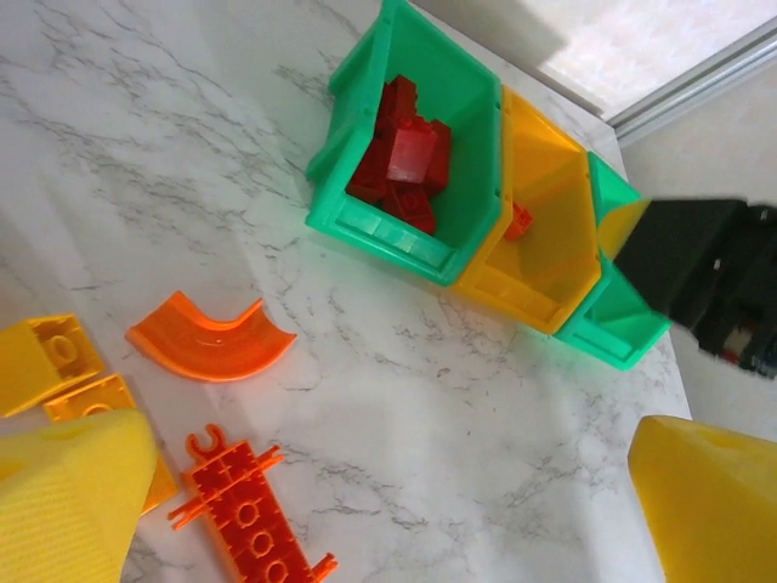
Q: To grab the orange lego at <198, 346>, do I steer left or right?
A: I'm going with left.
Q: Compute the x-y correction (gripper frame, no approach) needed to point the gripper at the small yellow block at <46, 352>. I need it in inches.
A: Shift 5.7 in left and 1.8 in down.
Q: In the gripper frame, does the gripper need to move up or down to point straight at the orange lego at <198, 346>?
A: It's down in the gripper's frame.
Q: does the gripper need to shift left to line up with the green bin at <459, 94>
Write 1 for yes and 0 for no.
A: 0
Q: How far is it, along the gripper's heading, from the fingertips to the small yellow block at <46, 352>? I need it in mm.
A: 86 mm in the pointing direction.
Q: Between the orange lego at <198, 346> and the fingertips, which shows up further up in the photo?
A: The orange lego at <198, 346> is further up in the photo.
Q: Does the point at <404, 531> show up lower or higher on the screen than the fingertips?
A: In the camera image, the point at <404, 531> appears lower than the fingertips.
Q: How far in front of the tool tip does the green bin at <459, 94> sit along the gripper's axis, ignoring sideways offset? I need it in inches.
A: 14.3 in along the approach axis.
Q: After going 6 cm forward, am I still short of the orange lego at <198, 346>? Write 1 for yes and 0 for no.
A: 1
